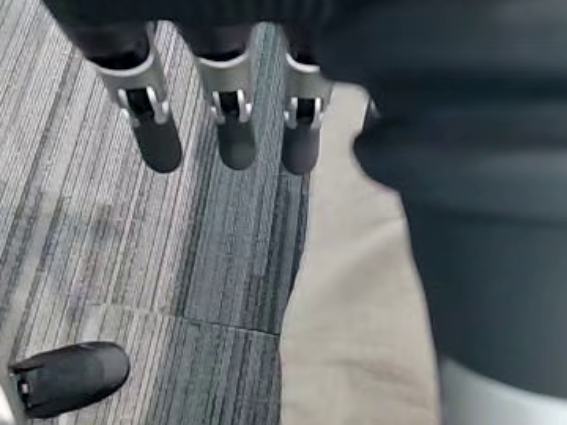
Ranking the spot at (243, 66) and the spot at (386, 129) by depth, the farther comes out as the spot at (243, 66).
Measured from the camera, the spot at (219, 298) is 0.55 m away.
The depth of the spot at (188, 203) is 0.57 m.
In this image, the depth of the spot at (227, 232) is roughly 0.58 m.
